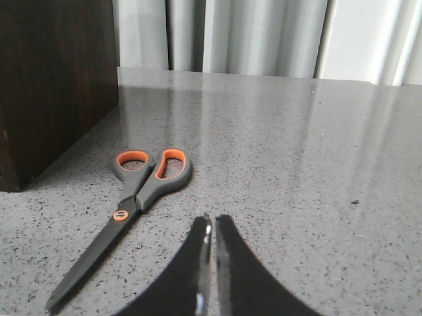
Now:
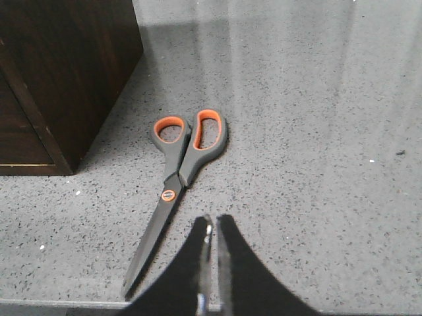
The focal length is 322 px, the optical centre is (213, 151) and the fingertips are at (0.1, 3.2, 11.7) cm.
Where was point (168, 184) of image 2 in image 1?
[122, 206]
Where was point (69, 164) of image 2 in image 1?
[18, 178]
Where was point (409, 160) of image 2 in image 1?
[362, 208]
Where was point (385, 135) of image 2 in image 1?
[340, 188]
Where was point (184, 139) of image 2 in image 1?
[146, 170]
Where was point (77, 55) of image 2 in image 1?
[54, 78]
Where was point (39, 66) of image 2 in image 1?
[14, 71]
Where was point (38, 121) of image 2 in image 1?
out of view
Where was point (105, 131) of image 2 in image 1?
[64, 158]
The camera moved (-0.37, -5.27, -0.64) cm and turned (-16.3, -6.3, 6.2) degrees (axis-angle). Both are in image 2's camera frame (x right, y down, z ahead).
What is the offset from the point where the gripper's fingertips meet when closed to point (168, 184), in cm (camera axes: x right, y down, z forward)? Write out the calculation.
Same point in image 1: (122, 206)
Lens distortion: small
Without the rotation = (122, 206) rotated by (16.3, 6.3, -6.2) degrees = (161, 121)
Shift in y = 121 - 184 = -63 px
Pixels from centre = 121 - 151 = -30 px
Depth = (focal length * move down - pixels from centre * move ahead) / shift = (322 * (-5.27) - (-30) * (-0.64)) / (-63) = (-1696.94 - 19.2) / (-63) = -1716.14 / (-63) = 27.2 cm
Right of the camera = (x - centre x) * depth / focal length = (168 - 213) * 27.2 / 322 = -3.8 cm
Down from the camera = (y - centre y) * depth / focal length = (184 - 151) * 27.2 / 322 = 2.8 cm
Offset = (right, down, depth) - fingertips = (-3.8, 2.8, 27.2) - (0.1, 3.2, 11.7) = (-3.9, -0.4, 15.5) cm
Between the fingers? no
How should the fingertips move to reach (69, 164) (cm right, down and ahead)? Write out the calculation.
Same point in image 1: (18, 178)
Lens distortion: small
Without the rotation = (18, 178) rotated by (16.3, 6.3, -6.2) degrees = (61, 105)
Shift in y = 105 - 164 = -59 px
Pixels from centre = 105 - 151 = -46 px
Depth = (focal length * move down - pixels from centre * move ahead) / shift = (322 * (-5.27) - (-46) * (-0.64)) / (-59) = (-1696.94 - 29.44) / (-59) = -1726.38 / (-59) = 29.3 cm
Right of the camera = (x - centre x) * depth / focal length = (69 - 213) * 29.3 / 322 = -13.1 cm
Down from the camera = (y - centre y) * depth / focal length = (164 - 151) * 29.3 / 322 = 1.2 cm
Offset = (right, down, depth) - fingertips = (-13.1, 1.2, 29.3) - (0.1, 3.2, 11.7) = (-13.2, -2.0, 17.6) cm
Between the fingers? no
